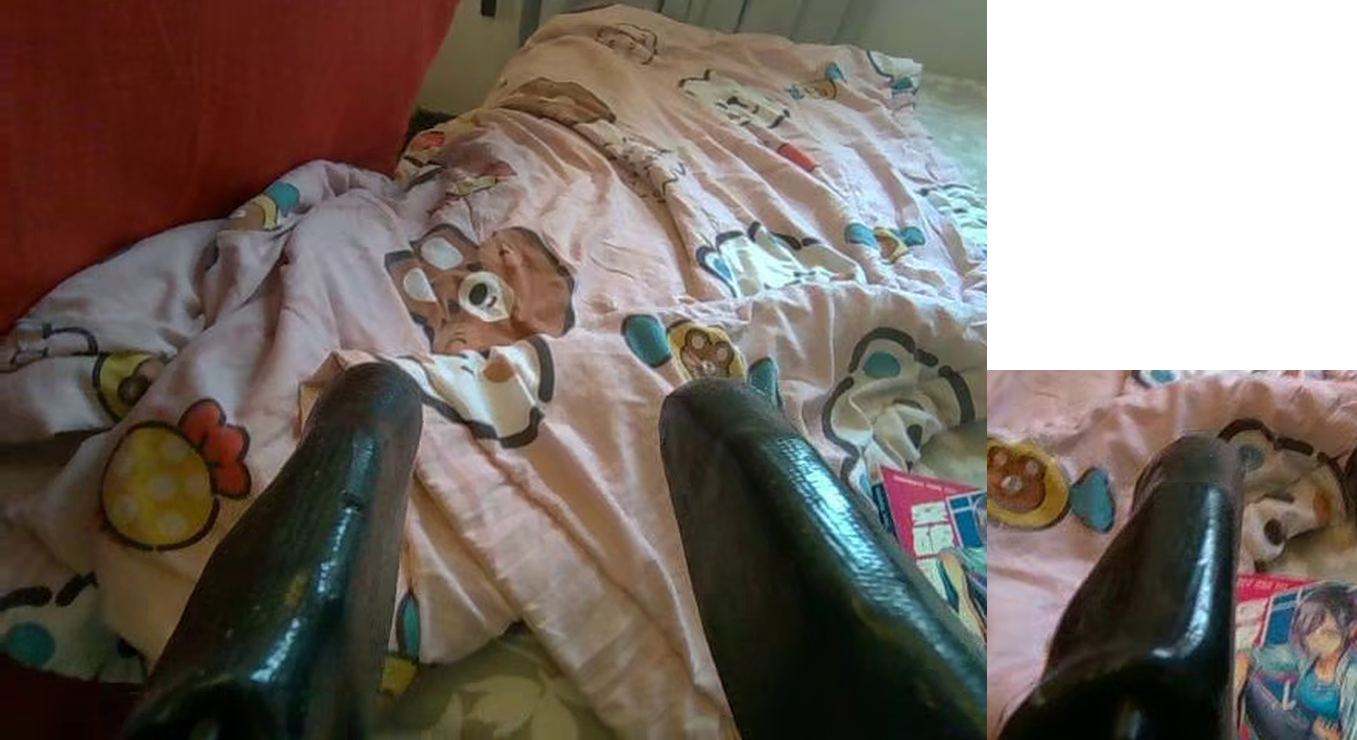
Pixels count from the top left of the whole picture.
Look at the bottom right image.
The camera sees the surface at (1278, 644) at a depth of 39.6 centimeters.
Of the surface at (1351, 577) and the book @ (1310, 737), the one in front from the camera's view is the book @ (1310, 737).
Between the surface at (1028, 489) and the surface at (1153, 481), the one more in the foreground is the surface at (1153, 481).
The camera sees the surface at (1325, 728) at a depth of 35.7 centimeters.
